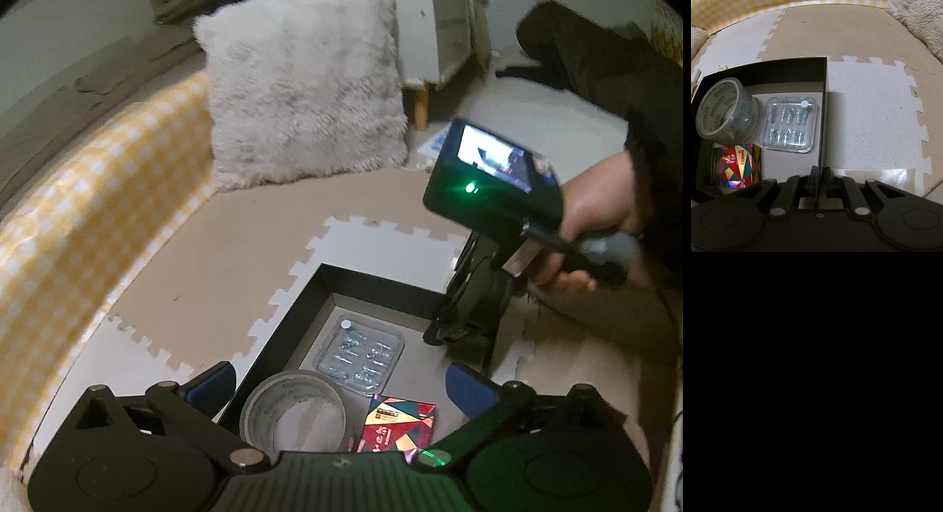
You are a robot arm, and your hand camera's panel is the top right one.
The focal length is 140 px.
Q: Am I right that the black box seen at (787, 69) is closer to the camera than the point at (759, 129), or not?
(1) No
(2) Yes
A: (2) Yes
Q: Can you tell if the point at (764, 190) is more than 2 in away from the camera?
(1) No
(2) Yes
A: (2) Yes
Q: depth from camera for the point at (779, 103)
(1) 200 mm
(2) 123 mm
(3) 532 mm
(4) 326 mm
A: (1) 200 mm
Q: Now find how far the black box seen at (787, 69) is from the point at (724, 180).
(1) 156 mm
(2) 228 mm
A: (1) 156 mm
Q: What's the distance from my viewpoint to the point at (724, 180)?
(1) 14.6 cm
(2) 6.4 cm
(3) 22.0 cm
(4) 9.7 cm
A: (1) 14.6 cm
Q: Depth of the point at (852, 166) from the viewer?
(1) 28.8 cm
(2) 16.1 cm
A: (2) 16.1 cm
